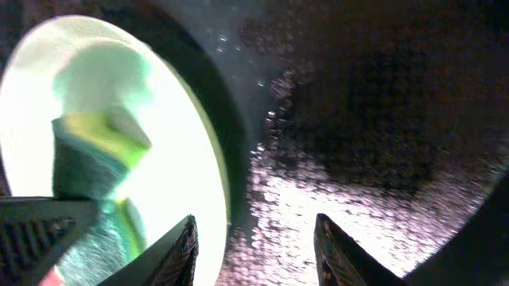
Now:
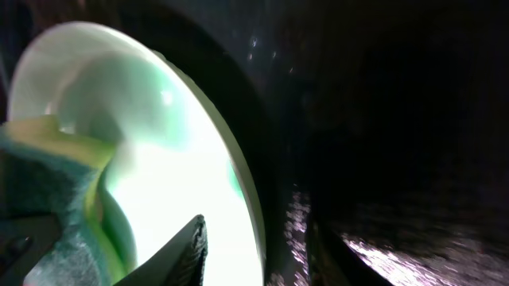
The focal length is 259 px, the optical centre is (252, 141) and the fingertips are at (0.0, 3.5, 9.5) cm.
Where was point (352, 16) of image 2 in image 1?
[294, 21]
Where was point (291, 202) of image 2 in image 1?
[249, 167]
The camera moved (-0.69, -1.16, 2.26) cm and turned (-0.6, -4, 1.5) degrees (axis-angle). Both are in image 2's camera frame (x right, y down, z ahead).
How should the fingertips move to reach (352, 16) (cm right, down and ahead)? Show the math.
Match in image 1: (294, 21)
Lens distortion: small
With the camera's turn undone = (294, 21) rotated by (0.6, 4, -1.5) degrees = (310, 15)
Parallax in x = 310 - 352 = -42 px
Pixels from centre = 310 - 252 = 58 px
Depth = (focal length * move right - pixels from centre * move ahead) / parallax = (259 * (-0.69) - 58 * 2.26) / (-42) = (-178.71 - 131.08) / (-42) = -309.79 / (-42) = 7.4 cm
Right of the camera = (x - centre x) * depth / focal length = (352 - 252) * 7.4 / 259 = 2.9 cm
Down from the camera = (y - centre y) * depth / focal length = (16 - 141) * 7.4 / 259 = -3.6 cm
Offset = (right, down, depth) - fingertips = (2.9, -3.6, 7.4) - (0.0, 3.5, 9.5) = (2.9, -7.1, -2.1) cm
Is that point where the fingertips would close? no
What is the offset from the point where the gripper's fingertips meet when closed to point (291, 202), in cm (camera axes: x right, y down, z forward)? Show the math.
Match in image 1: (249, 167)
Lens distortion: small
With the camera's turn undone = (249, 167) rotated by (0.6, 4, -1.5) degrees = (268, 164)
Parallax in y = 164 - 202 = -38 px
Pixels from centre = 164 - 141 = 23 px
Depth = (focal length * move down - pixels from centre * move ahead) / parallax = (259 * (-1.16) - 23 * 2.26) / (-38) = (-300.44 - 51.98) / (-38) = -352.42 / (-38) = 9.3 cm
Right of the camera = (x - centre x) * depth / focal length = (291 - 252) * 9.3 / 259 = 1.4 cm
Down from the camera = (y - centre y) * depth / focal length = (202 - 141) * 9.3 / 259 = 2.2 cm
Offset = (right, down, depth) - fingertips = (1.4, 2.2, 9.3) - (0.0, 3.5, 9.5) = (1.4, -1.3, -0.2) cm
Is that point where the fingertips would close? maybe
